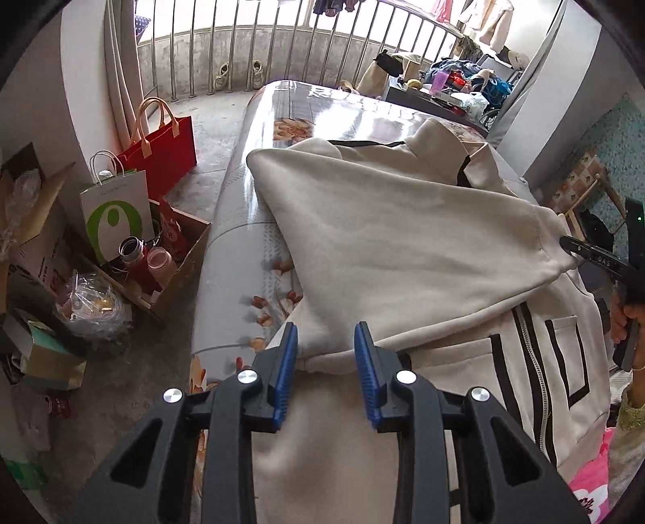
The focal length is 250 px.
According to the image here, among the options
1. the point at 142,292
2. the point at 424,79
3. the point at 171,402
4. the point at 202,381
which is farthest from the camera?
the point at 424,79

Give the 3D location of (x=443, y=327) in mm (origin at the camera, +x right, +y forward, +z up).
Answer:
(85, 158, -39)

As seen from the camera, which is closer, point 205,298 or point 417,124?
point 205,298

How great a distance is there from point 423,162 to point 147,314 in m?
0.714

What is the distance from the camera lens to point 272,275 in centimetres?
16.6

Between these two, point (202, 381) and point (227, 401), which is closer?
point (227, 401)

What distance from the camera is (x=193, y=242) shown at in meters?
0.663

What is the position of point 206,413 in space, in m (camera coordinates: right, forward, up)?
(-0.037, 0.064, -0.046)

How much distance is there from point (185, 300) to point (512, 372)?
69.6cm

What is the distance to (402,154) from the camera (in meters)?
0.275

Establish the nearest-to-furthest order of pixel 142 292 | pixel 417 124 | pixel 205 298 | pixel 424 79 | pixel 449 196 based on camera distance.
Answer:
1. pixel 205 298
2. pixel 449 196
3. pixel 417 124
4. pixel 142 292
5. pixel 424 79

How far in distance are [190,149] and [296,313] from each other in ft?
3.283

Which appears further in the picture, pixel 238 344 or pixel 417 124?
pixel 417 124

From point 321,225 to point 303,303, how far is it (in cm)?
6.3

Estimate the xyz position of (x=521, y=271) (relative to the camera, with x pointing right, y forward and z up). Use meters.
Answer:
(0.225, 0.215, 0.000)

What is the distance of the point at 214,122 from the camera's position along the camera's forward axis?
3.748ft

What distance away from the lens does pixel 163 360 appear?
19.92 inches

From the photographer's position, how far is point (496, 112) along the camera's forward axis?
1.155 m

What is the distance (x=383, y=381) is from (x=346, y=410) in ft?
0.197

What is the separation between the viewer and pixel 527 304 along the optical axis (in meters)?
0.203

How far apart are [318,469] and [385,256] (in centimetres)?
15.4

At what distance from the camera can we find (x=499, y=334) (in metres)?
0.174

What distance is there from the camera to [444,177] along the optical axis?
28.0cm
